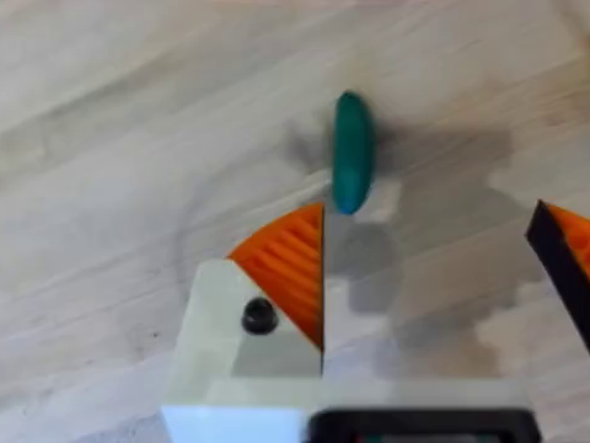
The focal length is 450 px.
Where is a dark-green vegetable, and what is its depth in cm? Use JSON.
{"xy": [353, 150], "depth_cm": 32.0}
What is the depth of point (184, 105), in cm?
37.5
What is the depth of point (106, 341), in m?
0.380
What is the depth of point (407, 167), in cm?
35.4
